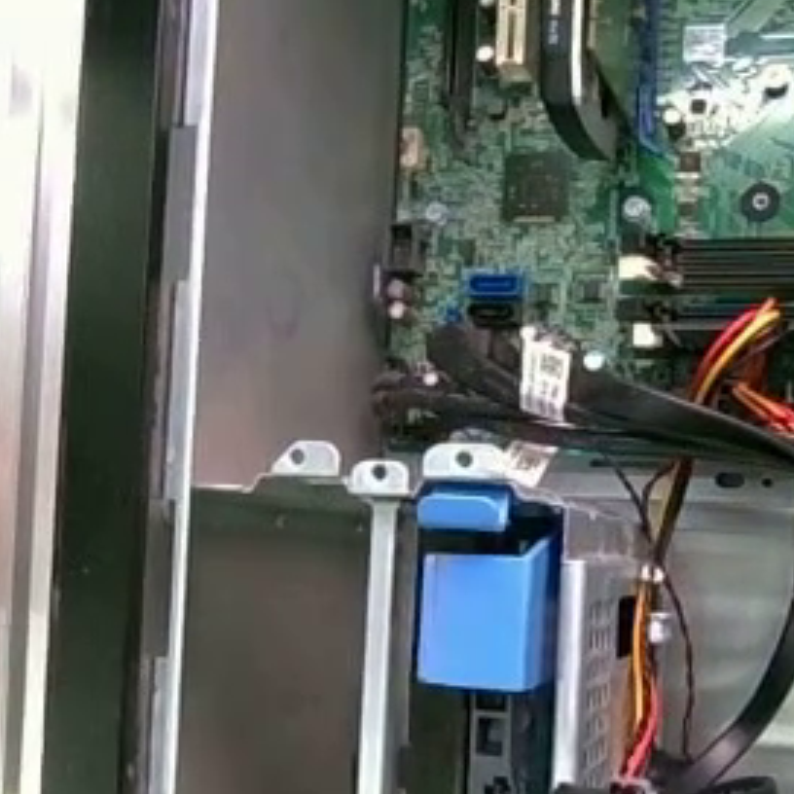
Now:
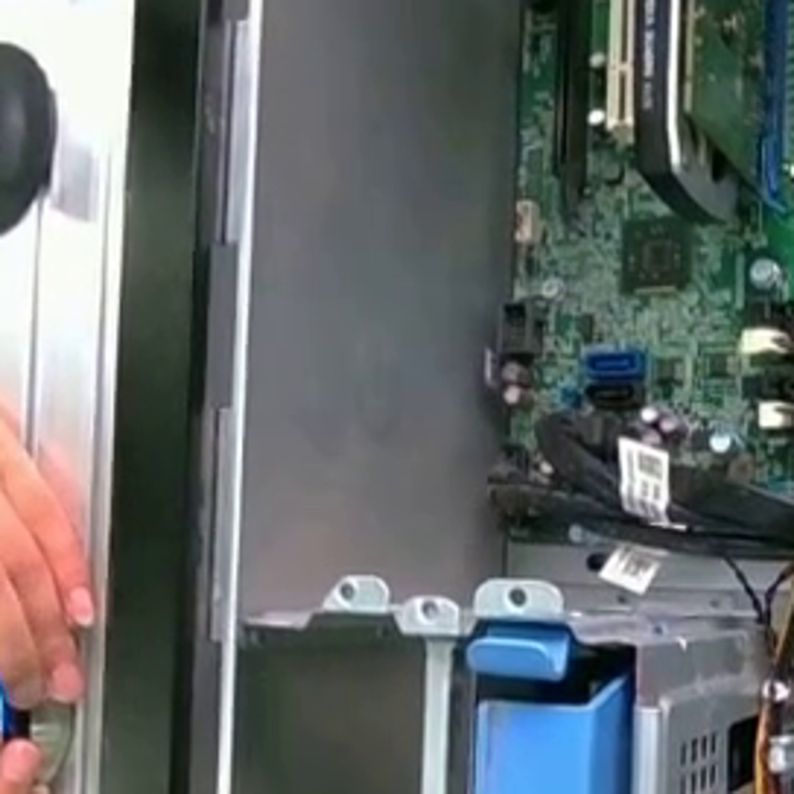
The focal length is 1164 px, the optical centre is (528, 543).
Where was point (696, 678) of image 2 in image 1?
[599, 549]
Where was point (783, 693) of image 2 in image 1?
[659, 576]
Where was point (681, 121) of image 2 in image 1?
[583, 57]
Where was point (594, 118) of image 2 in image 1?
[482, 54]
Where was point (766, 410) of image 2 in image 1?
[640, 330]
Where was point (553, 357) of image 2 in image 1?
[434, 278]
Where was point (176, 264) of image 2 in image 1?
[137, 140]
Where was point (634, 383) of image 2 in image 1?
[514, 304]
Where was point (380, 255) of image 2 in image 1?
[290, 162]
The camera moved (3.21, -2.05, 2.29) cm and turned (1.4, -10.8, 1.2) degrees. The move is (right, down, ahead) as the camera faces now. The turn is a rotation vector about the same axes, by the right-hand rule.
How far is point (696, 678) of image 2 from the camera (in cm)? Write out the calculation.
In image 1: (599, 549)
Lens distortion: small
Without the rotation = (599, 549) rotated by (-1.4, 10.8, -1.2) degrees = (825, 574)
Parallax in x = 825 - 696 = 129 px
Pixels from centre = 825 - 528 = 297 px
Depth = (focal length * move right - pixels from centre * move ahead) / parallax = (1164 * 3.21 - 297 * 2.29) / 129 = (3736.44 - 680.13) / 129 = 3056.31 / 129 = 23.7 cm
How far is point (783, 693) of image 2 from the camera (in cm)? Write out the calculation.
In image 1: (659, 576)
Lens distortion: small
Without the rotation = (659, 576) rotated by (-1.4, 10.8, -1.2) degrees = (890, 601)
Parallax in x = 890 - 783 = 107 px
Pixels from centre = 890 - 528 = 362 px
Depth = (focal length * move right - pixels from centre * move ahead) / parallax = (1164 * 3.21 - 362 * 2.29) / 107 = (3736.44 - 828.98) / 107 = 2907.46 / 107 = 27.2 cm
